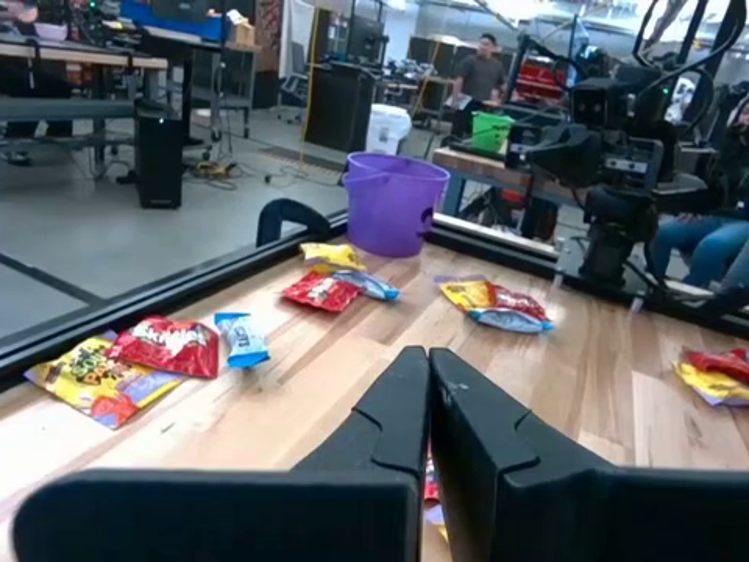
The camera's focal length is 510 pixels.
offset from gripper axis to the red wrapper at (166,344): 183 mm left, then 122 mm down
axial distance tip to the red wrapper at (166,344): 258 mm
